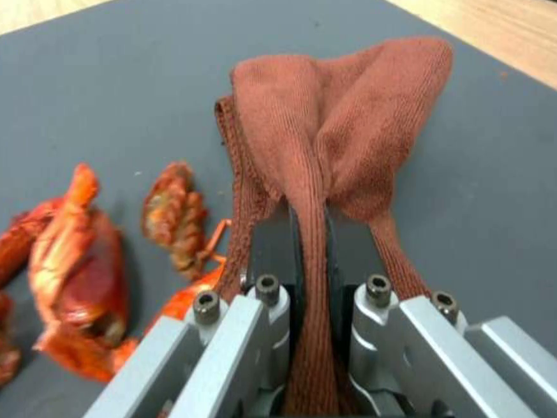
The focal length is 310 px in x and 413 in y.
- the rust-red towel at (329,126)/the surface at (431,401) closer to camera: The surface at (431,401).
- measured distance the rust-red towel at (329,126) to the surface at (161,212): 0.09m.
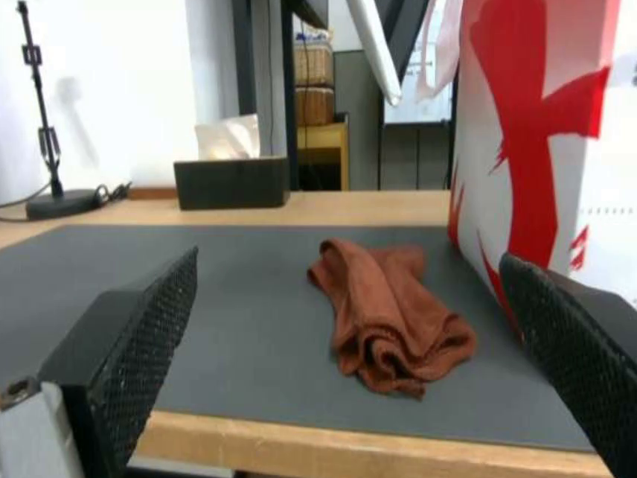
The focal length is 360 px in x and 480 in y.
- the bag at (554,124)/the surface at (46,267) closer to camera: The bag at (554,124).
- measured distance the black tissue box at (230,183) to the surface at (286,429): 0.58m.
